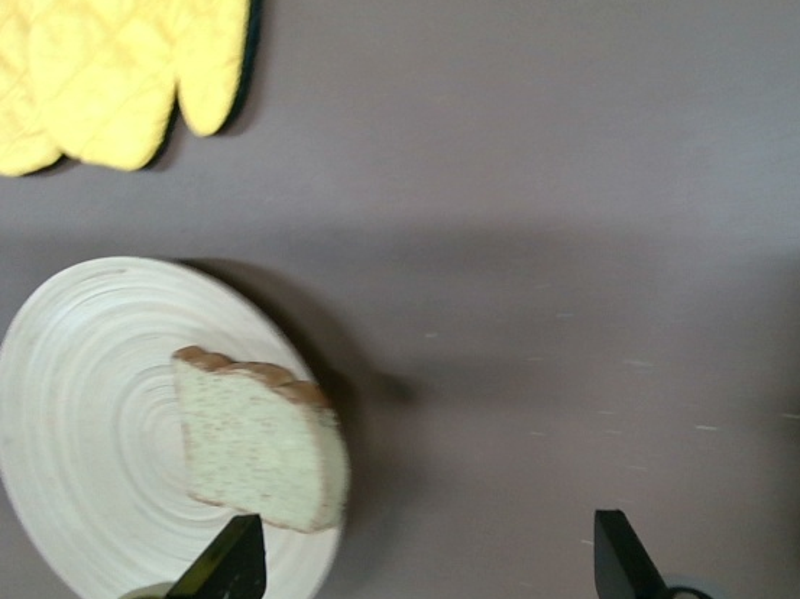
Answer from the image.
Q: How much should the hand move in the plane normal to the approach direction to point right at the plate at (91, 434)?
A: The gripper should go 28.7 cm left and 6.6 cm down.
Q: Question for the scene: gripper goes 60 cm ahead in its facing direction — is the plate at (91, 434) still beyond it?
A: No.
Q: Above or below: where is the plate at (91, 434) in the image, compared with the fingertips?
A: The plate at (91, 434) appears above the fingertips in the image.
